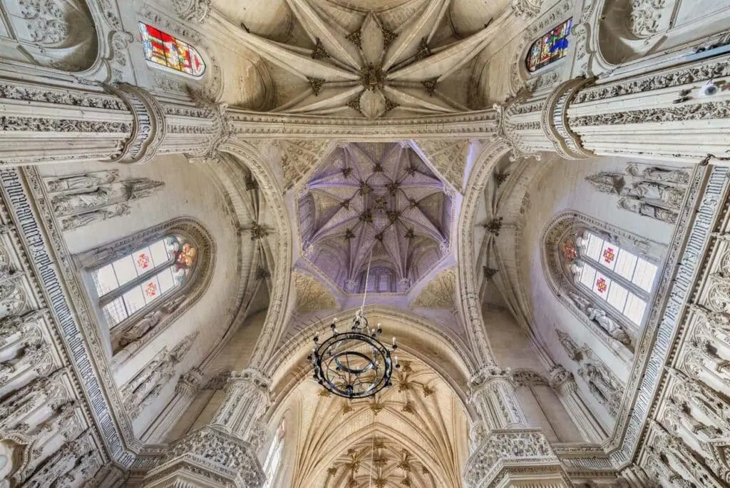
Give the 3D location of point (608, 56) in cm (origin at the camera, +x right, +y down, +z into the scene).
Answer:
(436, -335, 629)

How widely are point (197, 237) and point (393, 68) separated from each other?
349 inches

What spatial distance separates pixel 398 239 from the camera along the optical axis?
18.1 meters

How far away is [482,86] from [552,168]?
361 centimetres

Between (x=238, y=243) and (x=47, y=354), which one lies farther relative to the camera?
(x=238, y=243)

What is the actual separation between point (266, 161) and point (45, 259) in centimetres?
636

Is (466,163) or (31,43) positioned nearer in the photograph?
(31,43)

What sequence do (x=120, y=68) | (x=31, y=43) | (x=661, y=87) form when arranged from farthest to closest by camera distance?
(x=120, y=68)
(x=31, y=43)
(x=661, y=87)

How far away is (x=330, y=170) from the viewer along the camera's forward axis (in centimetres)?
1667

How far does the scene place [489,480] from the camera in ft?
23.7

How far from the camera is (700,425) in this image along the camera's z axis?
20.7 ft

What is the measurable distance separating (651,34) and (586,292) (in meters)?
7.10

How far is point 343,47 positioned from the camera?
11.6 metres

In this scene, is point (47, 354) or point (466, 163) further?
point (466, 163)

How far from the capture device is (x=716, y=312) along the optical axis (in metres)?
6.11

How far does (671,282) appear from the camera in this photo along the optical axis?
7043 millimetres

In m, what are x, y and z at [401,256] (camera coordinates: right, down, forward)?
(1.82, 0.63, 17.80)

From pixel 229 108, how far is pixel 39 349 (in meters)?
7.02

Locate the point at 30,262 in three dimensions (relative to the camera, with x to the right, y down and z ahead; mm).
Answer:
(-6315, 343, 6633)

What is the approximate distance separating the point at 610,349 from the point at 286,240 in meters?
10.4

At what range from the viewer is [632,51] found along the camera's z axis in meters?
5.94

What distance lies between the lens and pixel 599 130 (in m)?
5.49

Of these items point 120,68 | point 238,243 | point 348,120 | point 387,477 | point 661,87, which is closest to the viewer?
point 661,87
